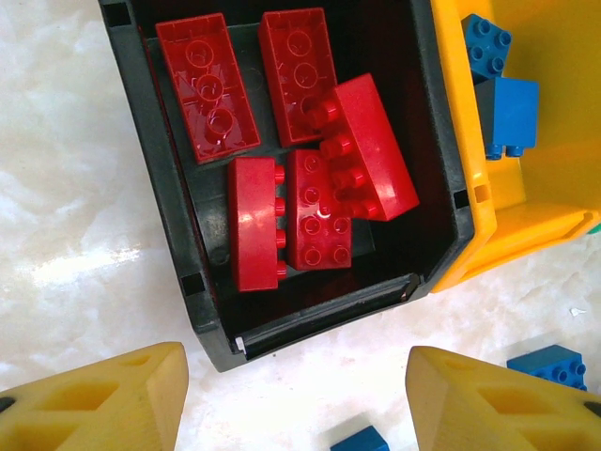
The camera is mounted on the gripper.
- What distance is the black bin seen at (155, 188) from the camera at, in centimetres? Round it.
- approximately 12 centimetres
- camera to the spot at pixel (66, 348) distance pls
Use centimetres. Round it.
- approximately 19 centimetres
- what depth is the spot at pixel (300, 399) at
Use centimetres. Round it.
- approximately 22 centimetres
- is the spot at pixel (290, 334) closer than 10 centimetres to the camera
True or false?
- false
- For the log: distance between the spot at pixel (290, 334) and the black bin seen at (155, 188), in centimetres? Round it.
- approximately 10 centimetres
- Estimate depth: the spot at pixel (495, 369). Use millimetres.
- approximately 76 millimetres
